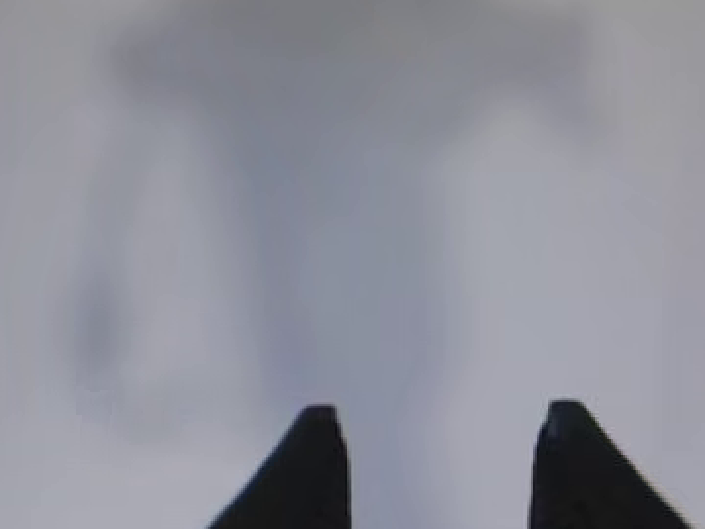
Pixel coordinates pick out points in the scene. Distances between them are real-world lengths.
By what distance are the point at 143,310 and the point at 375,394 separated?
0.285 feet

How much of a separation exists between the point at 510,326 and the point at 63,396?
159 mm

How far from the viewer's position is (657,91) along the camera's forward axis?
36.1 centimetres

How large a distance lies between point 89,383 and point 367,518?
4.28 inches

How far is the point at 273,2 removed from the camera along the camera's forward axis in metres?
0.351

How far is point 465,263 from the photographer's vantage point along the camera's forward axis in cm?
35.6

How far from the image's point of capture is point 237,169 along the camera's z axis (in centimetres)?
35.0

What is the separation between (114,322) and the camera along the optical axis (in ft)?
1.137

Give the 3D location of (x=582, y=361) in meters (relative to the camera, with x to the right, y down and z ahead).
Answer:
(0.087, 0.037, 0.359)

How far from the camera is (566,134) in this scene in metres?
0.359

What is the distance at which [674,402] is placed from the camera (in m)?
0.361

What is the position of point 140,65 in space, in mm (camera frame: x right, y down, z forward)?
(-74, -70, 347)

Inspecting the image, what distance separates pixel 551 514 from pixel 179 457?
10.26 inches

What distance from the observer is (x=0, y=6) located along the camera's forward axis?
0.344 metres

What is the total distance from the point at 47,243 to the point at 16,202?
0.057 feet

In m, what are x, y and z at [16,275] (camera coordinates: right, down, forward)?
(-0.114, 0.003, 0.344)

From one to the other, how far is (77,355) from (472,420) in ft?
0.465

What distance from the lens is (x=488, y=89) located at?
0.356m
